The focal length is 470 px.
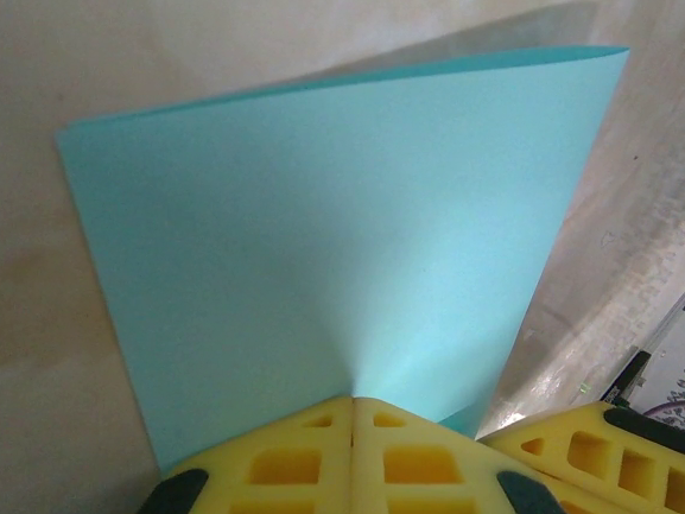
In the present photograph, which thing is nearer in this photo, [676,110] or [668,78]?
[668,78]

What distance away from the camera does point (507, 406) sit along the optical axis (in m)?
0.19

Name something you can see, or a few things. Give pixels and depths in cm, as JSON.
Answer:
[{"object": "sheet", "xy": [330, 222], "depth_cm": 6.4}]

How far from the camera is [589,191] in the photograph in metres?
0.14

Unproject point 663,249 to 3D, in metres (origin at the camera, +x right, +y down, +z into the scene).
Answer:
(0.196, -0.004, 0.281)

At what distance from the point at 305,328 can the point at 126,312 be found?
28 millimetres

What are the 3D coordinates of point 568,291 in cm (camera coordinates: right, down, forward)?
(8.4, 1.3, 17.2)

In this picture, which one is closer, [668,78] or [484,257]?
[484,257]

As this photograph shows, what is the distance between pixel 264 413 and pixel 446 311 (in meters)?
0.04

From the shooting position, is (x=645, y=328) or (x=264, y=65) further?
(x=645, y=328)

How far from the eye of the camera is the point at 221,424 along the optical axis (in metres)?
0.07

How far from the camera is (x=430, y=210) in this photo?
0.255 feet

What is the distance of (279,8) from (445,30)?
2.8 cm

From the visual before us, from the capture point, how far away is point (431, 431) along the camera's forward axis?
7.5 centimetres

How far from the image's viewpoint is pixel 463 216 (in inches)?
3.35

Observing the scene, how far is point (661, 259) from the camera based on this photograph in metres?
0.29

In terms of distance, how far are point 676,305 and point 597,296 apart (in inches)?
15.64

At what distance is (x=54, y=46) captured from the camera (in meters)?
0.04
